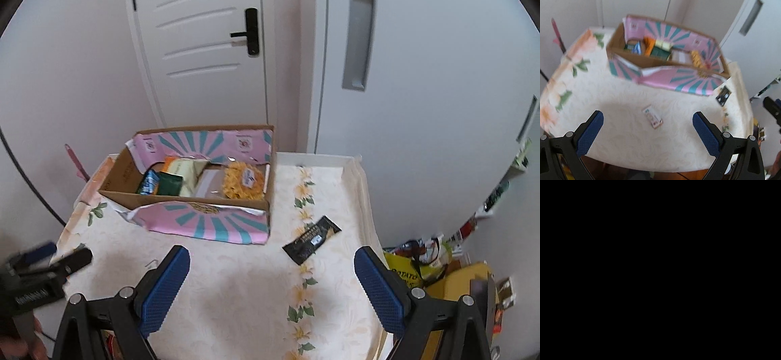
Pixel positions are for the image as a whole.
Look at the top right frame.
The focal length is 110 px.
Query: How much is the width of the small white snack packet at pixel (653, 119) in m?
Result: 0.029 m
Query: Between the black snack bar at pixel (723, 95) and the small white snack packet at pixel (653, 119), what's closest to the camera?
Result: the small white snack packet
